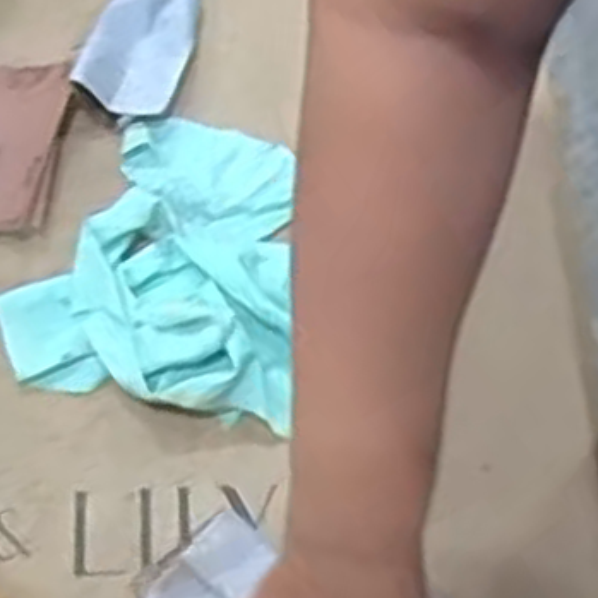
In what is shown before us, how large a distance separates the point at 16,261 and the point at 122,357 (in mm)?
100

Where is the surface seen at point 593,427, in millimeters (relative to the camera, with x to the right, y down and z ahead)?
(155, 68, 632)

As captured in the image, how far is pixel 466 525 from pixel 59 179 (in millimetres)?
309

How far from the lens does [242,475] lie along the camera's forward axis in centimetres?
61.0

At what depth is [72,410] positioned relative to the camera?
0.620 m

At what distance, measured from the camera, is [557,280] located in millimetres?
640

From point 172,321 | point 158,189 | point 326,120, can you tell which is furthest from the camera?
point 158,189

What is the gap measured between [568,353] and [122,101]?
297mm

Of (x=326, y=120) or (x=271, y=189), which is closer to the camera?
(x=326, y=120)

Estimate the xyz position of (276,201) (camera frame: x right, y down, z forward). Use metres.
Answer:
(-0.014, -0.057, 0.683)

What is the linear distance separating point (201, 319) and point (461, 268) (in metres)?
0.208

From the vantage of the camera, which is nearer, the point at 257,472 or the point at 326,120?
the point at 326,120

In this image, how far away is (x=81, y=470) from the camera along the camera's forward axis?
0.605 meters

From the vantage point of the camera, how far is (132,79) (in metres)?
0.707

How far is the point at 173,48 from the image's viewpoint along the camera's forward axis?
0.722 meters

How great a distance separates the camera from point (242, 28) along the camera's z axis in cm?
71.6

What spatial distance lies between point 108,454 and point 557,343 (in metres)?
0.249

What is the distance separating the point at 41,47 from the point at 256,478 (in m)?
0.364

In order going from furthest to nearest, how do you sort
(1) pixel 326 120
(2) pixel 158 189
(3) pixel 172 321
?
1. (2) pixel 158 189
2. (3) pixel 172 321
3. (1) pixel 326 120

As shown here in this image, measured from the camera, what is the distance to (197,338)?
60.4 cm

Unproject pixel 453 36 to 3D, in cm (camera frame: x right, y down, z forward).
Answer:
(4.8, -8.2, 37.3)

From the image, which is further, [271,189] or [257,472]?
[271,189]

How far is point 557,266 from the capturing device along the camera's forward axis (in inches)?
25.19
